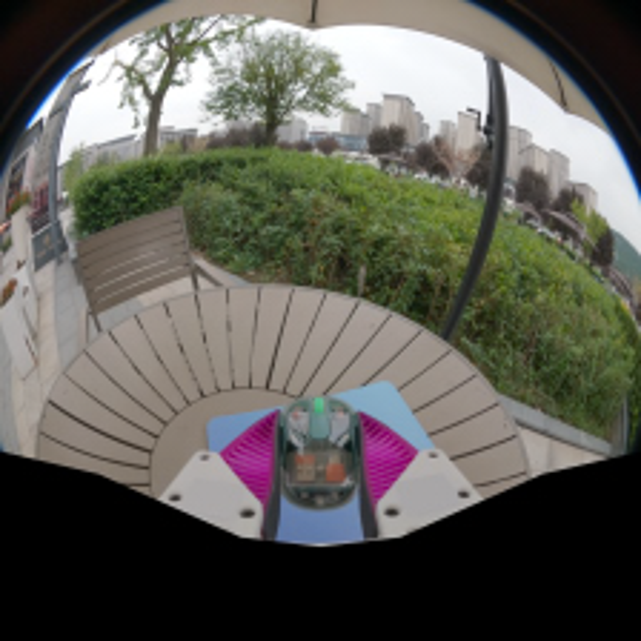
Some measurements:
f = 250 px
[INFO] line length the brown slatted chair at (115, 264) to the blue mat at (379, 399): 940 mm
